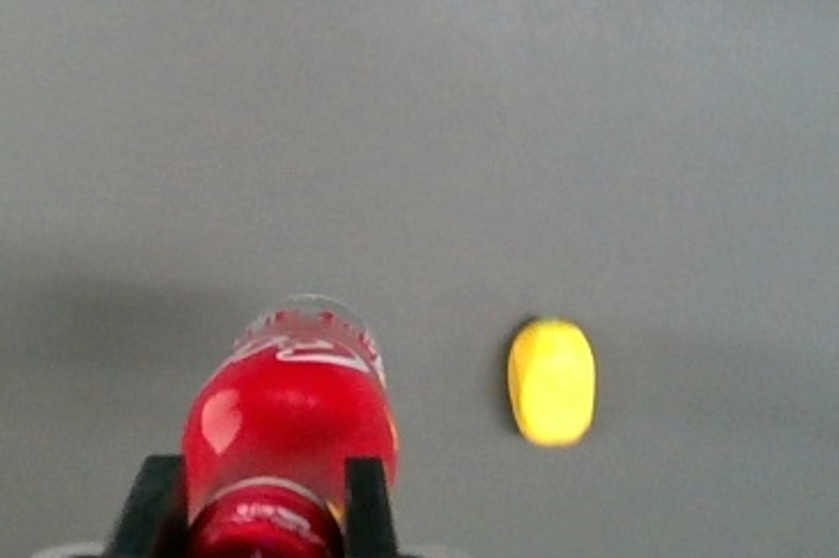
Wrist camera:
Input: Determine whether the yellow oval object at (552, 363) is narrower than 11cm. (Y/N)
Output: Y
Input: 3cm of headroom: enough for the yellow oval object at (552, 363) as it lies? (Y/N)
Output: N
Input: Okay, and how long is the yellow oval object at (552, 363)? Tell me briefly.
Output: 7.6cm end to end.
